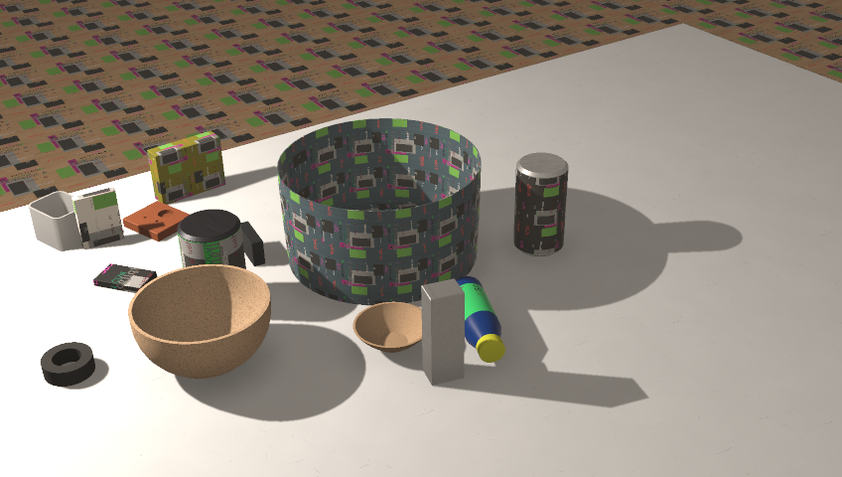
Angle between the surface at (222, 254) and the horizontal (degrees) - 90°
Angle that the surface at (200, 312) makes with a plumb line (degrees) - 37°
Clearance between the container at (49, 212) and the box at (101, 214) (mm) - 6 mm
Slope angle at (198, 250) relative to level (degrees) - 90°
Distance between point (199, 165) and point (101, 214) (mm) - 174 mm
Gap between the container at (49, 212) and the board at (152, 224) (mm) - 42 mm
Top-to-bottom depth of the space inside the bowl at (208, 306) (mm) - 77 mm
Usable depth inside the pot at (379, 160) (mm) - 127 mm
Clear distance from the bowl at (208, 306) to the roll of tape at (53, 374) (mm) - 59 mm
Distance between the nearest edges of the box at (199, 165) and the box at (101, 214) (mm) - 90 mm
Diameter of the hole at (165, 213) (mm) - 22 mm
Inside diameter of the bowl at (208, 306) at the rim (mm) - 145 mm
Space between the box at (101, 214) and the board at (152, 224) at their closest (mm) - 17 mm
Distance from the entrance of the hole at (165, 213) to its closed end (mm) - 6 mm
